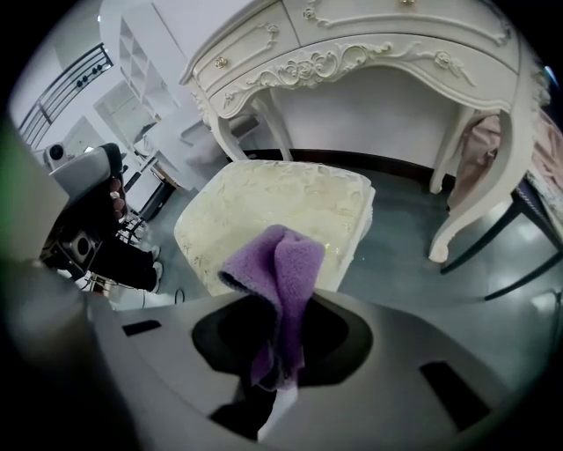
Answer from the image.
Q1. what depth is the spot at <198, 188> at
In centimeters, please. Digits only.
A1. 102.9

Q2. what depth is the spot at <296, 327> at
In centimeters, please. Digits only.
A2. 7.8

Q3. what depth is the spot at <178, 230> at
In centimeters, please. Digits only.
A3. 23.7

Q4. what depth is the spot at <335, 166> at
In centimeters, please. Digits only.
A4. 82.5

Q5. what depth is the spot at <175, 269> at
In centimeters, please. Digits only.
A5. 84.8

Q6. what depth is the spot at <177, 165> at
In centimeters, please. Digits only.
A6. 81.9

